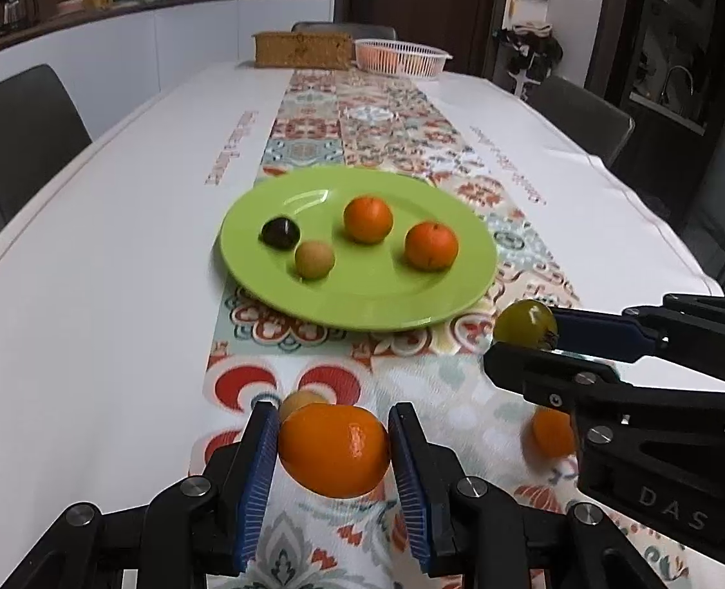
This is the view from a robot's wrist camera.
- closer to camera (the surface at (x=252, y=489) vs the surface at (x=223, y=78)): The surface at (x=252, y=489).
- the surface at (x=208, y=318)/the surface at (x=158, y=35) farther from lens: The surface at (x=158, y=35).
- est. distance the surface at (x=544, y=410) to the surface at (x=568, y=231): 272 mm.
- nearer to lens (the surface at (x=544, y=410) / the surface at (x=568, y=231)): The surface at (x=544, y=410).
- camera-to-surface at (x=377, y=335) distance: 254 mm.
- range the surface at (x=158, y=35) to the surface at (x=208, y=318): 1989 mm.
